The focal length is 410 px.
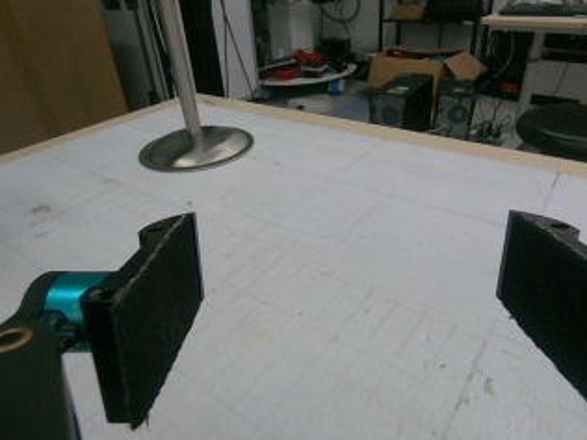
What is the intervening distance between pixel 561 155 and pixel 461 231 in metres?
0.899

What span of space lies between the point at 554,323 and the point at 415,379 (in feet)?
0.517

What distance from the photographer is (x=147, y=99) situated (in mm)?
2363

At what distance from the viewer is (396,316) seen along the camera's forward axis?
0.261 m

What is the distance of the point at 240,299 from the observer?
0.938ft

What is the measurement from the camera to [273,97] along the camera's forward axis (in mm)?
3196

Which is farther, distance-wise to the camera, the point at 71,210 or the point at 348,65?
the point at 348,65

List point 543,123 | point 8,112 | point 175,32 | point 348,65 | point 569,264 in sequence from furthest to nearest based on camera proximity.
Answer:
point 348,65 → point 8,112 → point 543,123 → point 175,32 → point 569,264

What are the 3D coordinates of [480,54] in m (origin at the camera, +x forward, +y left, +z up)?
(2.831, -1.339, 1.186)

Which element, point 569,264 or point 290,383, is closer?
point 569,264

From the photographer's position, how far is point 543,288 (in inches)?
3.25

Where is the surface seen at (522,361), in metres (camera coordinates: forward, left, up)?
(0.225, -0.131, -0.081)

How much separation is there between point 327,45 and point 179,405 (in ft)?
12.485

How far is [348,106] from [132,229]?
9.220 ft

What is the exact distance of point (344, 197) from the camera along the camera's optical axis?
397mm

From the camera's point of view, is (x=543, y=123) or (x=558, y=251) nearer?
(x=558, y=251)

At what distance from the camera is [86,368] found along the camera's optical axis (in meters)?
0.246

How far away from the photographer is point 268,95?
10.429ft

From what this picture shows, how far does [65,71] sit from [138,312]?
2.083 meters

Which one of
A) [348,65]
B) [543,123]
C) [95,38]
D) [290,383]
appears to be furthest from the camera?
[348,65]

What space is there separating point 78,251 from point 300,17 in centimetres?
359.9

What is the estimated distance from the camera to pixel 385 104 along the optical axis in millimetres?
1797

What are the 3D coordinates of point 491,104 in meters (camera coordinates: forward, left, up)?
(2.494, -1.250, 0.728)
